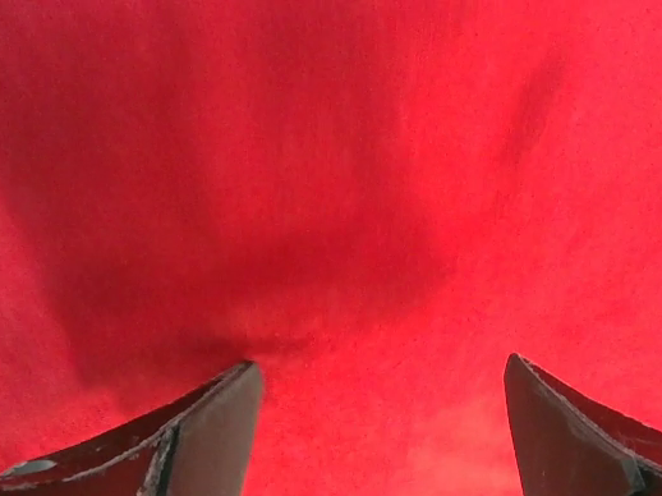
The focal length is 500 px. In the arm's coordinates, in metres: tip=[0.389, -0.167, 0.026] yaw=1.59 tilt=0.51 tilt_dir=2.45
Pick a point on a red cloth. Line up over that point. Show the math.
Red cloth: pixel (372, 198)
Spot straight below the gripper: (365, 349)
Gap right in the image ~ 0.002 m
Gap up in the image ~ 0.049 m
Image right, in the arm's axes = (cos(yaw), sin(yaw)) = (cos(1.59), sin(1.59)) = (-0.019, 1.000)
Image up, in the arm's axes = (-sin(yaw), cos(yaw)) = (-1.000, -0.019)
Move = gap right * image right + gap up * image up = 0.002 * (-0.019, 1.000) + 0.049 * (-1.000, -0.019) = (-0.049, 0.001) m
Target = tip + move = (0.389, -0.167) + (-0.049, 0.001) = (0.340, -0.166) m
Distance to move = sqrt((-0.049)**2 + 0.001**2) = 0.049 m
Lined up before moving (within 0.02 m)? 0.049 >= 0.02, so no
